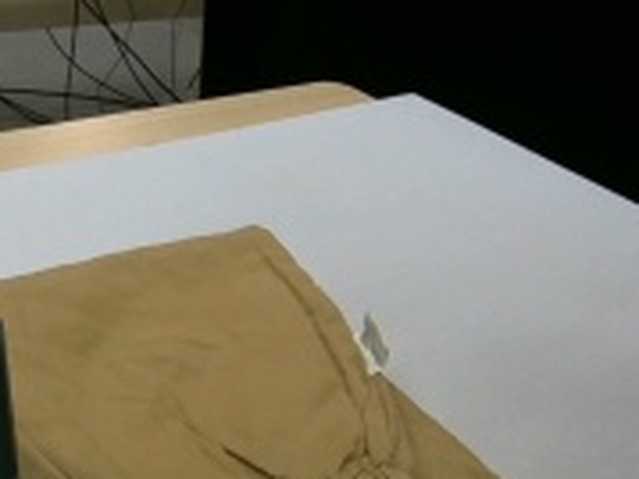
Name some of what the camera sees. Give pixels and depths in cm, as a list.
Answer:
- tan garment (237, 459): 28.0 cm

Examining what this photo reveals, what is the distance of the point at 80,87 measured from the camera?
85.10 inches

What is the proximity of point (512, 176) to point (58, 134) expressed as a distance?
0.349 m

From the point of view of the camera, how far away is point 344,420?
307 millimetres

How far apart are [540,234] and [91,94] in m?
1.868

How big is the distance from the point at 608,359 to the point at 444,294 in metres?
0.093

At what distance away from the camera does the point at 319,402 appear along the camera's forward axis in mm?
315

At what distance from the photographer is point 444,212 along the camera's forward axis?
0.537m

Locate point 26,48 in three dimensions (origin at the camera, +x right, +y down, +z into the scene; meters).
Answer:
(-0.799, -0.519, 2.113)

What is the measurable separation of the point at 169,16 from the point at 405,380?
1.801m

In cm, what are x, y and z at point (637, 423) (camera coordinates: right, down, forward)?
(15.2, 8.8, 37.3)

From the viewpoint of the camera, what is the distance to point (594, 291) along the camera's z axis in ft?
1.567

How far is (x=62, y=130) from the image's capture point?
59.3 cm

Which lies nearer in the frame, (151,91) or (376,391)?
(376,391)

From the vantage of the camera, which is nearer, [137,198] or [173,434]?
[173,434]

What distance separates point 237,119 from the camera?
0.669 m

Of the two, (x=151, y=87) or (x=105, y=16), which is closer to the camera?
(x=105, y=16)

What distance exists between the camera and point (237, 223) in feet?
1.558
